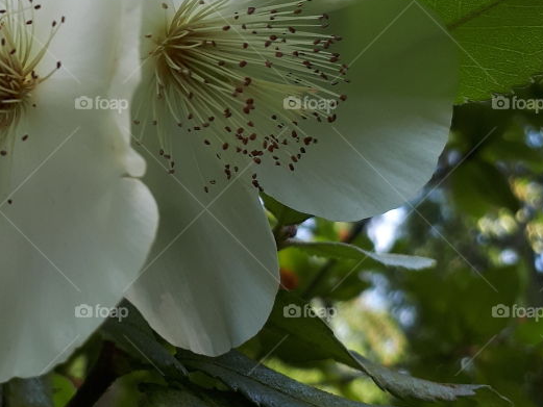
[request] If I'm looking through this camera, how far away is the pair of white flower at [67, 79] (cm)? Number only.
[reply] 19.5
